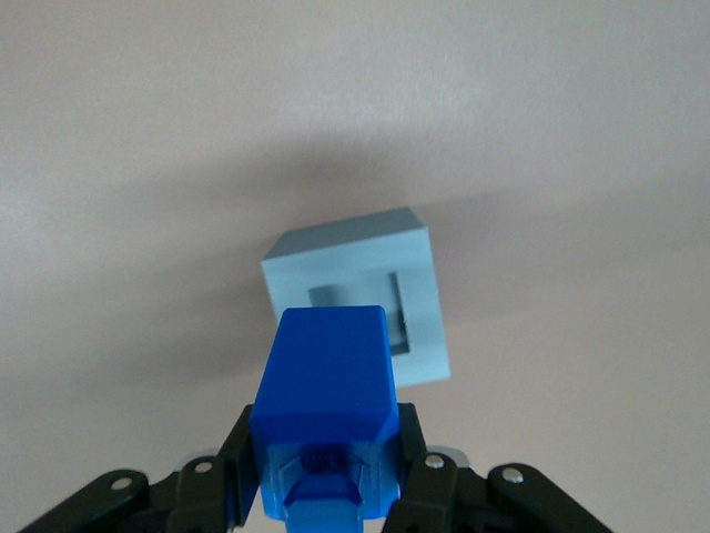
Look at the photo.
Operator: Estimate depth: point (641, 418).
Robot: Around 13.7 in
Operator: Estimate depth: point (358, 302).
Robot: Around 9.4 in
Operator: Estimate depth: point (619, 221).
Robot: Around 12.0 in
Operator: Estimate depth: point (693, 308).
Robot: Around 12.7 in
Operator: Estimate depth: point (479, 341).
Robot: Around 12.9 in
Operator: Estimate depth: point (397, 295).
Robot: Around 9.4 in
